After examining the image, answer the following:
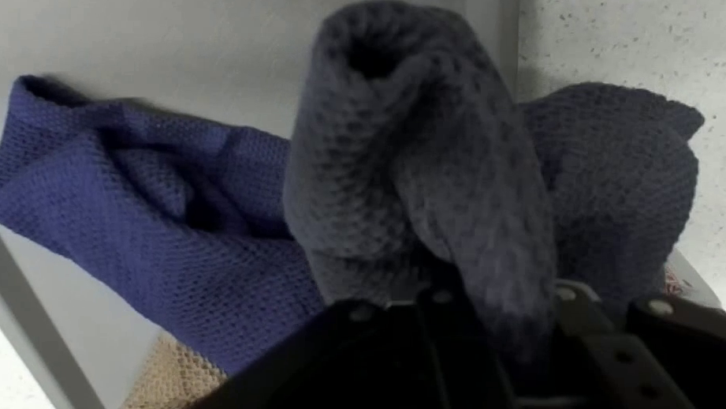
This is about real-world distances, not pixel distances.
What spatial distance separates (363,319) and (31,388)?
14.53 inches

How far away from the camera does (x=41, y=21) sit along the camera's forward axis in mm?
261

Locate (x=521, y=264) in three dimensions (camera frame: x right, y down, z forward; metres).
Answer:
(0.032, 0.012, 0.117)

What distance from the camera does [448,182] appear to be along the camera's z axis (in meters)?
0.127

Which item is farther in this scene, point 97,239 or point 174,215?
point 97,239

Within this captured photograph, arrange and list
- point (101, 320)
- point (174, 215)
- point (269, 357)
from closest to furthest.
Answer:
point (269, 357) < point (174, 215) < point (101, 320)

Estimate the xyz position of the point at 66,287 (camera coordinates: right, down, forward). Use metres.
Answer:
(-0.178, 0.049, 0.345)

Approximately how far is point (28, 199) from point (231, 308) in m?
0.110

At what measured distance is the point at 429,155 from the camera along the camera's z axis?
0.128 m

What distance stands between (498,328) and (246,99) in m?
0.206

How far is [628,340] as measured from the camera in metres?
0.101

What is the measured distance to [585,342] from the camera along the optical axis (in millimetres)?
101

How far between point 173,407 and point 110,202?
15.3cm

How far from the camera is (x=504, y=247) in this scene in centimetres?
11.8

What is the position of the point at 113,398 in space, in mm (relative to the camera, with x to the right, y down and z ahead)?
(-174, 135, 402)

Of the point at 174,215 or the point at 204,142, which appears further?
the point at 204,142

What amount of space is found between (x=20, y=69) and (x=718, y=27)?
34.1 cm

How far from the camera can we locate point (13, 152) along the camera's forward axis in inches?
10.97

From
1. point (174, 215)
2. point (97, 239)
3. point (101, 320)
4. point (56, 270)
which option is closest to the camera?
point (174, 215)

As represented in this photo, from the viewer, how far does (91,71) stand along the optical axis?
275 mm

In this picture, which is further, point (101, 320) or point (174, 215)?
point (101, 320)

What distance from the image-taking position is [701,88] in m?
0.307

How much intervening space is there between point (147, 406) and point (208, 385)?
0.052m
